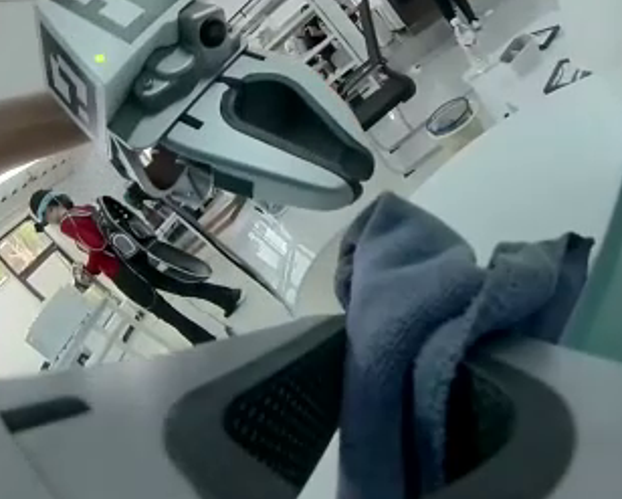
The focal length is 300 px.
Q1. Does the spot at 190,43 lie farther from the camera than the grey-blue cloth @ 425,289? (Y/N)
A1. Y.

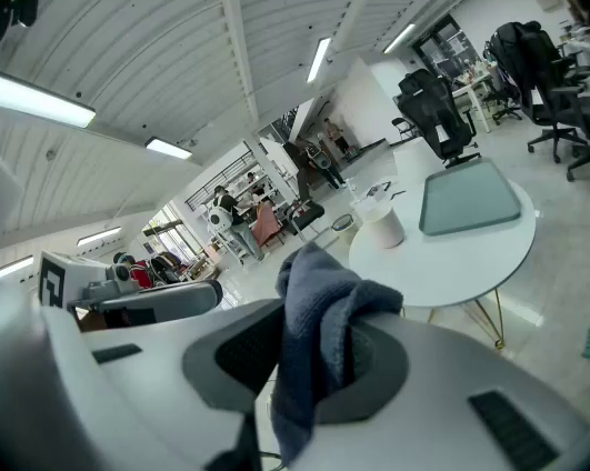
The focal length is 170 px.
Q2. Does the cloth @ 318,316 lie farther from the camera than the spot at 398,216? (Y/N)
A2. N.

